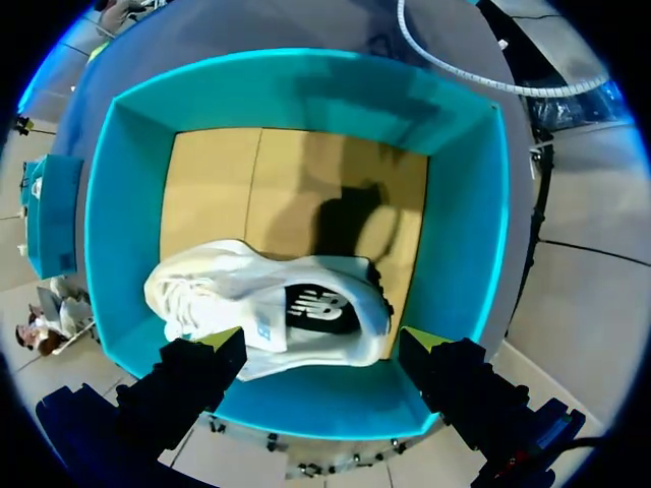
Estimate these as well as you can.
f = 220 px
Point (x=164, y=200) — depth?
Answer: 9.7 in.
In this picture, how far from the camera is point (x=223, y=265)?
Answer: 7.8 in.
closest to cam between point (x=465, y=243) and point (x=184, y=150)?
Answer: Point (x=465, y=243).
